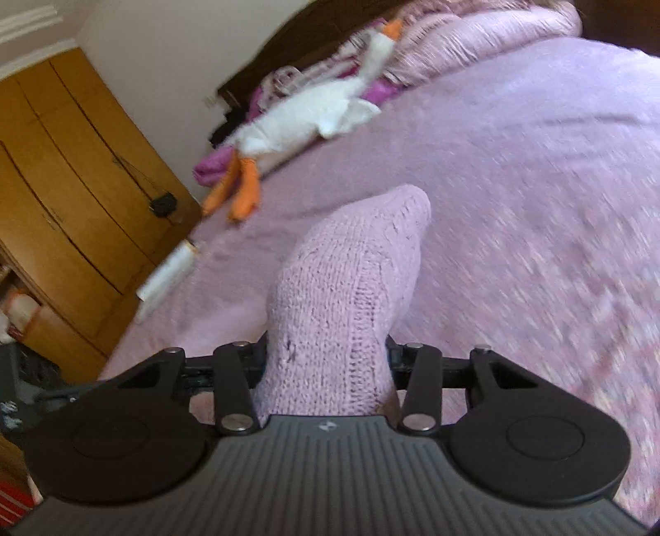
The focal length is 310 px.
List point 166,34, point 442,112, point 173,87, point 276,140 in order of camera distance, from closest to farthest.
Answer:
point 442,112
point 276,140
point 166,34
point 173,87

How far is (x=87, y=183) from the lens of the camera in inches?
67.04

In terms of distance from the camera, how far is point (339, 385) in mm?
89

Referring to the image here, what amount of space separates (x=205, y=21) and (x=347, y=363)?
7.888 feet

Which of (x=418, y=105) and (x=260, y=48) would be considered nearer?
(x=418, y=105)

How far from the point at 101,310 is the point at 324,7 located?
241.9cm

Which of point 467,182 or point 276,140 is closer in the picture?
point 467,182

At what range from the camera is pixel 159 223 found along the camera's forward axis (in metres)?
2.233

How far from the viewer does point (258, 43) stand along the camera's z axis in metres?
1.661

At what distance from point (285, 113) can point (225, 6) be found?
1.407 metres

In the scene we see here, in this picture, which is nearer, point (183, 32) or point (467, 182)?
point (467, 182)

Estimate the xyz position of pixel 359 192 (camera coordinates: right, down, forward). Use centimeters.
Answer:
(5.1, -11.6, 52.4)

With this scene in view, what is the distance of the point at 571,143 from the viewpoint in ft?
0.959

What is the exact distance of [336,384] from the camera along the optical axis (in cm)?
8.9

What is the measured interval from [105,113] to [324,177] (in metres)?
2.476

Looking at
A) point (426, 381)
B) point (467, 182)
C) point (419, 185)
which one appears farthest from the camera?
point (419, 185)

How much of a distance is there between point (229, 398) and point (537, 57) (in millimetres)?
1044

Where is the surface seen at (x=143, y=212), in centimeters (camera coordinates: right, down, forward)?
(-148.4, -36.9, 212.1)

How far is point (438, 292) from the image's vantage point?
0.263m

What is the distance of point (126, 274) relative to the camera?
1883 mm

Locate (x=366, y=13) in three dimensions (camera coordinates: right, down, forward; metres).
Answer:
(0.218, -1.480, 1.415)

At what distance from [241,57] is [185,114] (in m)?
0.685

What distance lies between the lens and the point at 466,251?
0.280 metres
